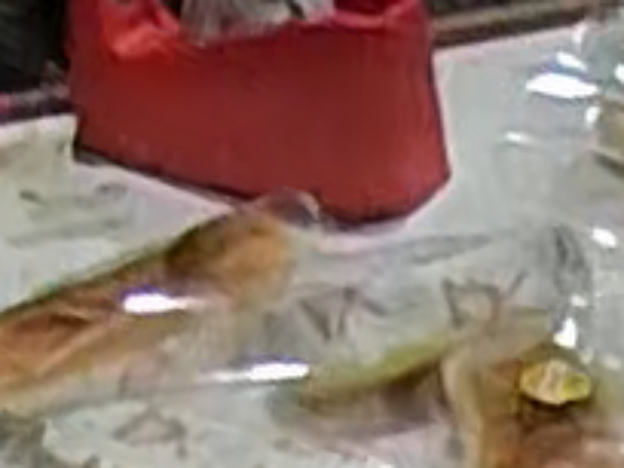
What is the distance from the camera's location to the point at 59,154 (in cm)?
110.6

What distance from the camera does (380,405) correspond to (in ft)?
2.803

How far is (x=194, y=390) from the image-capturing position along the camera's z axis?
0.864 meters

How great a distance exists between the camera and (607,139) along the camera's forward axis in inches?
41.75

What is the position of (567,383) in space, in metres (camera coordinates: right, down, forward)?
(0.096, 0.056, 0.779)

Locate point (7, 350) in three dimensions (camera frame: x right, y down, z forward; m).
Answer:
(-0.128, 0.049, 0.873)

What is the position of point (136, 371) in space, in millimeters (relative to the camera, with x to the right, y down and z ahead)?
(-74, 58, 870)

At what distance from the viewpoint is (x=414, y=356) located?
0.833m

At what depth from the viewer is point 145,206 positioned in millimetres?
1090

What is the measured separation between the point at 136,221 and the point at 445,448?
12.56 inches

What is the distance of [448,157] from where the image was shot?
1058 mm

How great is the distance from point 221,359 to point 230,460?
11.9 cm

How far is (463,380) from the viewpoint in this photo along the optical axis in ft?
2.710

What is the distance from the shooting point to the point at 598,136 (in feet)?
3.507
